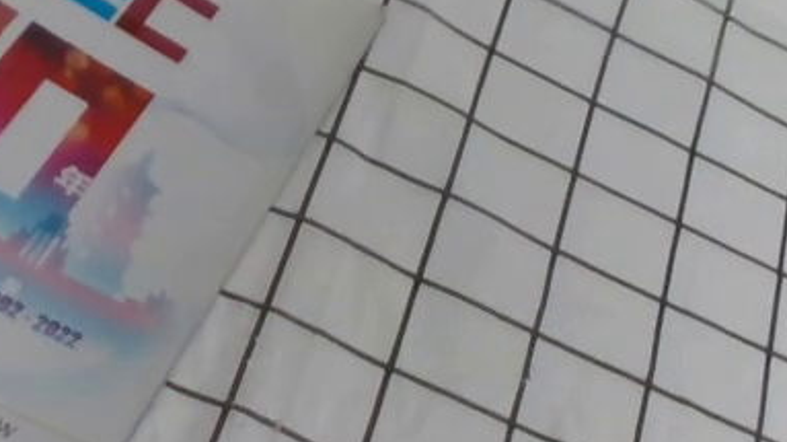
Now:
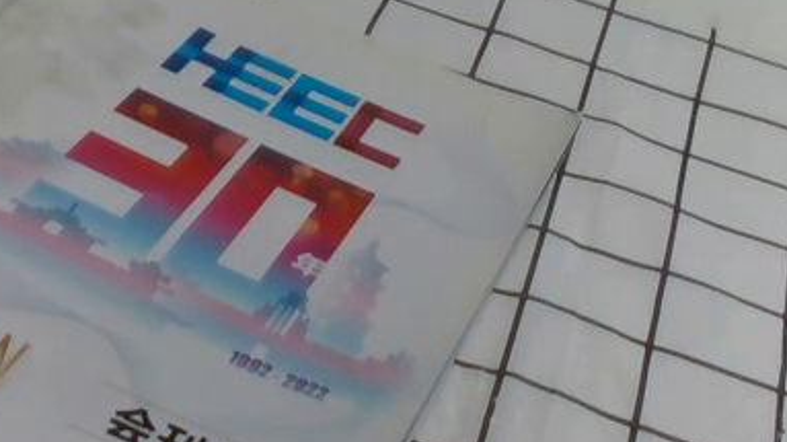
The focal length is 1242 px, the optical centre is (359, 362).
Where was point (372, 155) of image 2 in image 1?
[157, 42]
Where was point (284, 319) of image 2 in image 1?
[41, 248]
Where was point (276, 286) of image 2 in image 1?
[35, 207]
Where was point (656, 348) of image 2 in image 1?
[424, 281]
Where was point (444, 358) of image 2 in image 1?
[207, 299]
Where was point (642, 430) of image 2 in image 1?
[396, 374]
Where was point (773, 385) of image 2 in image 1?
[529, 325]
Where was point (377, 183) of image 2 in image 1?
[158, 80]
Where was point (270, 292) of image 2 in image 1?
[27, 214]
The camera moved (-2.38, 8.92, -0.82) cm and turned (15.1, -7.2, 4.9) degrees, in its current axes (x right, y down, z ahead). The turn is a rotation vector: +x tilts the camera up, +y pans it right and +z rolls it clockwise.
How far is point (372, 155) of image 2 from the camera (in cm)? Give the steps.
Same point in image 1: (157, 42)
Lens distortion: small
With the camera's turn undone = (157, 42) rotated by (-15.1, 7.2, -4.9) degrees = (307, 389)
Parallax in y = 389 - 155 = 234 px
Pixels from centre = 389 - 362 = 27 px
Depth = (focal length · move down - pixels from centre · move ahead) / parallax = (1242 · 8.92 - 27 · (-0.82)) / 234 = (11078.64 - (-22.14)) / 234 = 11100.78 / 234 = 47.4 cm
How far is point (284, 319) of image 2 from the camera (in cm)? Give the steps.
Same point in image 1: (41, 248)
Lens distortion: small
With the camera's turn undone = (41, 248) rotated by (-15.1, 7.2, -4.9) degrees = (206, 597)
Parallax in y = 597 - 319 = 278 px
Pixels from centre = 597 - 362 = 235 px
Depth = (focal length · move down - pixels from centre · move ahead) / parallax = (1242 · 8.92 - 235 · (-0.82)) / 278 = (11078.64 - (-192.7)) / 278 = 11271.34 / 278 = 40.5 cm
